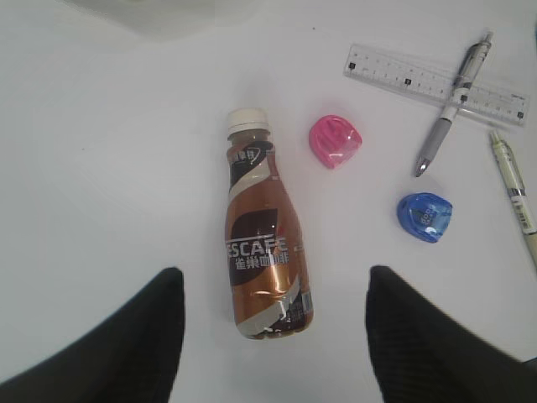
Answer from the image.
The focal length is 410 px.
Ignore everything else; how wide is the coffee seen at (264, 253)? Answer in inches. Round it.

2 inches

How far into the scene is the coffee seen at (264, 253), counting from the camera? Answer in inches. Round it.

11 inches

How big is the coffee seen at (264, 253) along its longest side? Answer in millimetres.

163 millimetres

